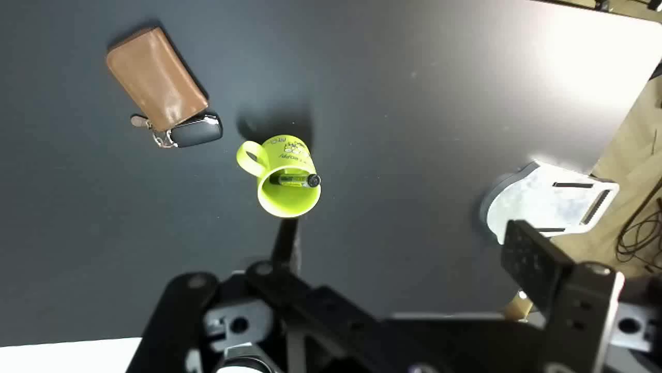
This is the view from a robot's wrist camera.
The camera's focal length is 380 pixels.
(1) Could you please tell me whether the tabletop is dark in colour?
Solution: Yes, the tabletop is dark.
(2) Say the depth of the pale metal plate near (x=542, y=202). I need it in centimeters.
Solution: 75.2
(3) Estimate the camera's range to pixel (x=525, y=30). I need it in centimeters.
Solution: 56.6
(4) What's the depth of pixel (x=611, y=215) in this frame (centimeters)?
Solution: 226.1
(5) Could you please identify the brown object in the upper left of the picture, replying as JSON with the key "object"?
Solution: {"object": "brown leather pouch"}
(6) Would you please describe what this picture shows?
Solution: A dark table seen from above a robot gripper, with a yellow-green mug holding a marker, a brown leather pouch with a key fob beside it, and a pale metal plate with slots near the table's edge.
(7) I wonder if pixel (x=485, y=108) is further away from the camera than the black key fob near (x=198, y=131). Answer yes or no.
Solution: yes
